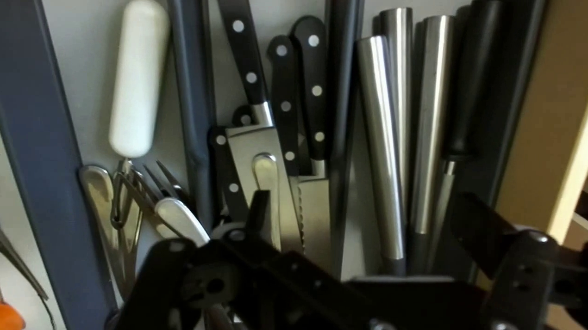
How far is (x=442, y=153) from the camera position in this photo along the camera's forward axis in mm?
254

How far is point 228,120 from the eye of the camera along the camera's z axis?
0.27m

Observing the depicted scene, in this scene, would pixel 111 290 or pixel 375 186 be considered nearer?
pixel 375 186

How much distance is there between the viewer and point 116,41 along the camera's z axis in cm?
23.9

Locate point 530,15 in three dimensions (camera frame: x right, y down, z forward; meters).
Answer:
(0.147, -0.093, 0.210)

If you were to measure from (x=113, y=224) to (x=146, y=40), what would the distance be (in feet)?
0.51

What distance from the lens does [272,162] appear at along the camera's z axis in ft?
0.84

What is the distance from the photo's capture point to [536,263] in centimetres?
9.3

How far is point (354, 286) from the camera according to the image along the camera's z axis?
0.10 metres

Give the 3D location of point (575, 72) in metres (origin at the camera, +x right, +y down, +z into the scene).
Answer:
(0.156, -0.051, 0.187)

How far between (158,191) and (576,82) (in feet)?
0.95

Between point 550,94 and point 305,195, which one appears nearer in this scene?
point 550,94

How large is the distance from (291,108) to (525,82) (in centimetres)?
15.6

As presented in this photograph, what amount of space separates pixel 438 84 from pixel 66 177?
288 mm

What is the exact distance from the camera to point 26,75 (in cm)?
22.7

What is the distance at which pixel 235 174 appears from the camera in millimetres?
265

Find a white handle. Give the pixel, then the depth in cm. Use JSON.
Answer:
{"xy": [139, 77], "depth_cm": 23.2}
